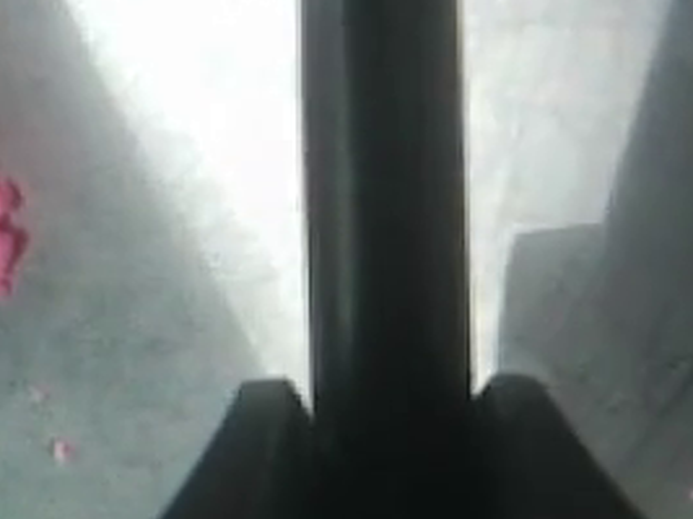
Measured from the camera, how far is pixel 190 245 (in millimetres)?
162

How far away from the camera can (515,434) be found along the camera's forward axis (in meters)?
0.103

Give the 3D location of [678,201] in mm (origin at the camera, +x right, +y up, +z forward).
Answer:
(33, 6, 126)

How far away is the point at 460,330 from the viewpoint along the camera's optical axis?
11.2cm

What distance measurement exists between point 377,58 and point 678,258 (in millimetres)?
40

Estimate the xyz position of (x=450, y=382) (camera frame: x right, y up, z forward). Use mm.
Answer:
(9, -11, 110)

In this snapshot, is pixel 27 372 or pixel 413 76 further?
pixel 27 372

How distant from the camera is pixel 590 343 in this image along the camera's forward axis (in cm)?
13.6

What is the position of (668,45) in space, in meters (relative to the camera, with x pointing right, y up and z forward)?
(0.031, 0.021, 0.122)

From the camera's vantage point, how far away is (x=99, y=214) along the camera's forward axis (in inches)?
6.63

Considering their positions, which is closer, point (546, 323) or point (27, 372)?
point (546, 323)

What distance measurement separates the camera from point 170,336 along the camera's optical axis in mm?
167

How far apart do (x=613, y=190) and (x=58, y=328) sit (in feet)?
0.277

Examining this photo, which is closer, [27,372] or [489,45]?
[489,45]

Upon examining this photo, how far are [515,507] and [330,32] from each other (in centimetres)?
4.3

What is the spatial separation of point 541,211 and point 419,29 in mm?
34

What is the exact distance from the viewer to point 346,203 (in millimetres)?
109

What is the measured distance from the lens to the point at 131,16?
0.158m

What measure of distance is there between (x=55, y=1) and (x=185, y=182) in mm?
29

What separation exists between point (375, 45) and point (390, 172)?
0.011 m

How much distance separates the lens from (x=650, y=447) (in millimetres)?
135
